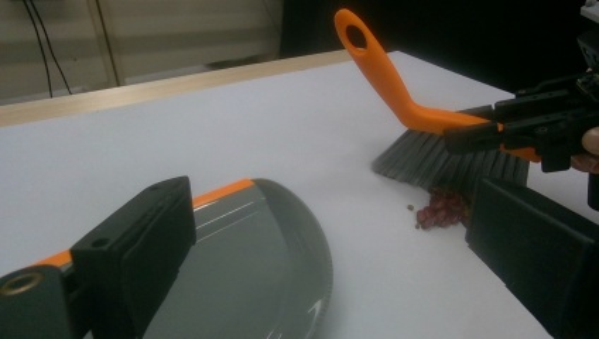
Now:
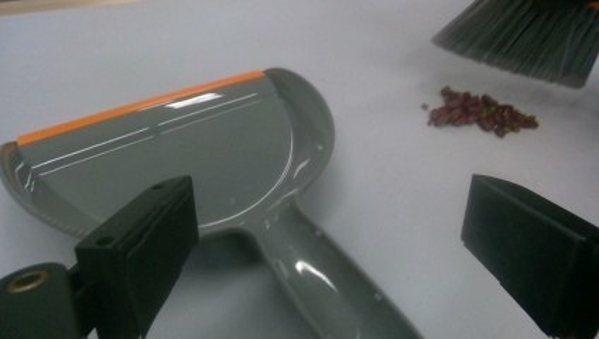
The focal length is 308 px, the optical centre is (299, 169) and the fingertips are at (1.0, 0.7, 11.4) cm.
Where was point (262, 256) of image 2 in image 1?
out of view
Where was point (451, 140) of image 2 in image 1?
[441, 241]
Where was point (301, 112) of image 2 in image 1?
[294, 225]
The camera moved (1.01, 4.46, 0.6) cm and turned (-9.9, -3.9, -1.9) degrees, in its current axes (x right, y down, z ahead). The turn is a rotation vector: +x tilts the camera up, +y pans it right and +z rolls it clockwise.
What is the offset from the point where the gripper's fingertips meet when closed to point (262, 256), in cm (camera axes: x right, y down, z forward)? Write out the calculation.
Match in image 1: out of view, so can't triangulate
Estimated depth ≈ 15.7 cm
Right of the camera = (x - centre x) · depth / focal length = (262 - 299) · 15.7 / 308 = -1.9 cm
Down from the camera = (y - centre y) · depth / focal length = (256 - 169) · 15.7 / 308 = 4.4 cm
Offset = (right, down, depth) - fingertips = (-1.9, 4.4, 15.7) - (1.0, 0.7, 11.4) = (-2.9, 3.7, 4.3) cm
Between the fingers? no
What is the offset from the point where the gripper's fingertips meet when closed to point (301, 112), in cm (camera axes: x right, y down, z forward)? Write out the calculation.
Match in image 1: (294, 225)
Lens distortion: small
Without the rotation = (294, 225) rotated by (9.9, 3.9, 1.9) degrees = (314, 171)
Parallax in y = 171 - 112 = 59 px
Pixels from centre = 171 - 169 = 2 px
Depth = (focal length · move down - pixels from centre · move ahead) / parallax = (308 · 4.46 - 2 · 0.6) / 59 = (1373.68 - 1.2) / 59 = 1372.48 / 59 = 23.3 cm
Right of the camera = (x - centre x) · depth / focal length = (301 - 299) · 23.3 / 308 = 0.2 cm
Down from the camera = (y - centre y) · depth / focal length = (112 - 169) · 23.3 / 308 = -4.3 cm
Offset = (right, down, depth) - fingertips = (0.2, -4.3, 23.3) - (1.0, 0.7, 11.4) = (-0.8, -5.0, 11.9) cm
Between the fingers? no
